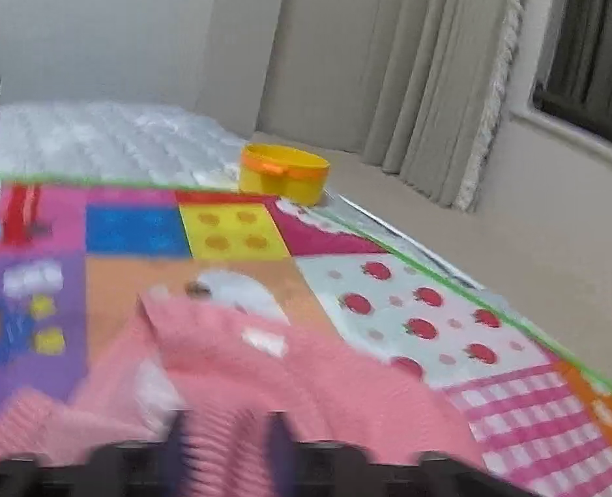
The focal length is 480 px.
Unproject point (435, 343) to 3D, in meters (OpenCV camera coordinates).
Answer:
(0.114, 0.079, 0.408)

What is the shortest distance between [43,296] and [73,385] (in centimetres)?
10.4

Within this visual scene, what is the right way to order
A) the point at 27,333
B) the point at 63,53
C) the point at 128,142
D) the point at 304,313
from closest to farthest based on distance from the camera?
the point at 27,333
the point at 304,313
the point at 128,142
the point at 63,53

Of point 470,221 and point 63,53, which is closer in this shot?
point 63,53

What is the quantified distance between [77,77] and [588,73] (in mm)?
1503

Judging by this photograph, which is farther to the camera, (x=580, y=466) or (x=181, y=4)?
(x=181, y=4)

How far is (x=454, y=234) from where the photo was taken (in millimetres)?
1217

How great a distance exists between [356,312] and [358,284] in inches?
1.78

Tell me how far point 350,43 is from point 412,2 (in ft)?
0.880

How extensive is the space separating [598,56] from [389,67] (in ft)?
2.368

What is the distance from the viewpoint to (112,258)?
15.90 inches

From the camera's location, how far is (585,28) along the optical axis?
1.245 metres

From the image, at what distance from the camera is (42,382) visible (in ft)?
0.827

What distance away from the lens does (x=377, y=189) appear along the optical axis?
1385 millimetres

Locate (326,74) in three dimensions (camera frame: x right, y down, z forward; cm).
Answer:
(8.1, -58.1, 156.2)

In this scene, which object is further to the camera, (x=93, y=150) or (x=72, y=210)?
(x=93, y=150)

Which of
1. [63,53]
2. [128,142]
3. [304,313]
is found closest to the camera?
[304,313]

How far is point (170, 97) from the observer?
4.297ft

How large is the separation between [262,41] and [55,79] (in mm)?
595

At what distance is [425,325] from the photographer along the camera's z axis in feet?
1.413

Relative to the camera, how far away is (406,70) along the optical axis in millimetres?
1564

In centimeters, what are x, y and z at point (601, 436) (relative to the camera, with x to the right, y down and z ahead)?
(26.2, 14.8, 34.2)

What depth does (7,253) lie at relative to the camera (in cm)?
36.8
